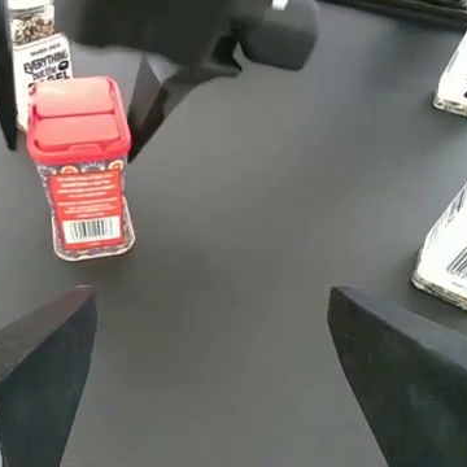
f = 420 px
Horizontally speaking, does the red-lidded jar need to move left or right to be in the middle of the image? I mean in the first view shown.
right
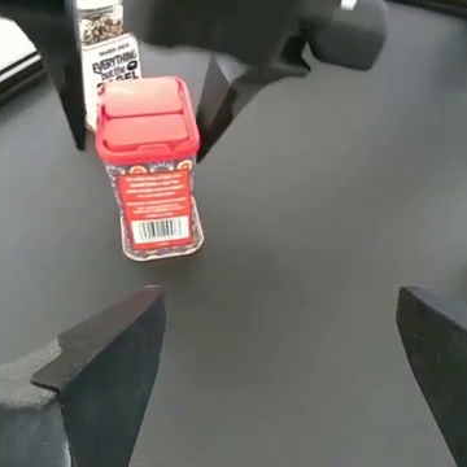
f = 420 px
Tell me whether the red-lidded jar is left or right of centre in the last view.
left
